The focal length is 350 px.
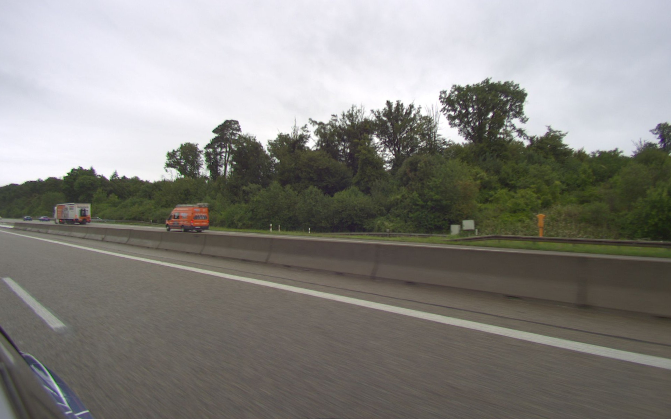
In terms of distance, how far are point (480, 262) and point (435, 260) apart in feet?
2.91

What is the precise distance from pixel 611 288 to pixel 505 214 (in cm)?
4300

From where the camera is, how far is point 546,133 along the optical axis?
7443 cm

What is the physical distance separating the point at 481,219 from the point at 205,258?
132 feet

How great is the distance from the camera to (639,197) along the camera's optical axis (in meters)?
40.9

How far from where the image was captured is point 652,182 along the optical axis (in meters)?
40.8

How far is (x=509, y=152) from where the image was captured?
65.3 meters

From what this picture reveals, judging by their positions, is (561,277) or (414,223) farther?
(414,223)

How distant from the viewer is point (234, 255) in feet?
38.9

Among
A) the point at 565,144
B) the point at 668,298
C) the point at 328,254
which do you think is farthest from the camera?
the point at 565,144

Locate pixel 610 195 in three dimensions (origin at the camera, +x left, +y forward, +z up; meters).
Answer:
(-34.21, 42.61, 1.56)

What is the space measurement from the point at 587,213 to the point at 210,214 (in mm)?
43705

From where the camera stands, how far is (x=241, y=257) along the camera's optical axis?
38.0ft

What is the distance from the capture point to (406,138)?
257 feet

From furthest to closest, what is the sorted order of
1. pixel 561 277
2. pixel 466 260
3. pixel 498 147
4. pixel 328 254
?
pixel 498 147 → pixel 328 254 → pixel 466 260 → pixel 561 277

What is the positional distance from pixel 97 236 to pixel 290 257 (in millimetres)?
18206

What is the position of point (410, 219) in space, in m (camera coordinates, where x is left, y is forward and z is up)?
(-10.72, 46.58, -1.41)

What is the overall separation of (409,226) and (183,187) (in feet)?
176

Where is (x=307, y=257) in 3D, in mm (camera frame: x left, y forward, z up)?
(642, 9728, -1325)

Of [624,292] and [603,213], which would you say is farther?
[603,213]

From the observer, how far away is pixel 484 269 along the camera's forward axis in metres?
6.63

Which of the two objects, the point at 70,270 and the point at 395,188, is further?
the point at 395,188

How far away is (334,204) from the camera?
49.3m
